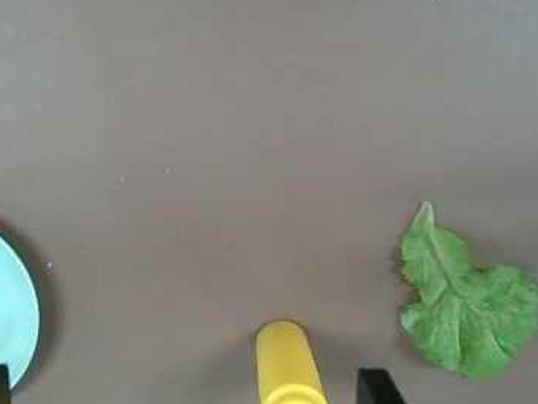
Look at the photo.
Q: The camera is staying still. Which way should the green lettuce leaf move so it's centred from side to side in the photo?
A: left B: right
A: A
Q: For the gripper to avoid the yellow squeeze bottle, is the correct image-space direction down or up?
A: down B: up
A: B
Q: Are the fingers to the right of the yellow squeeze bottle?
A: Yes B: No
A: B
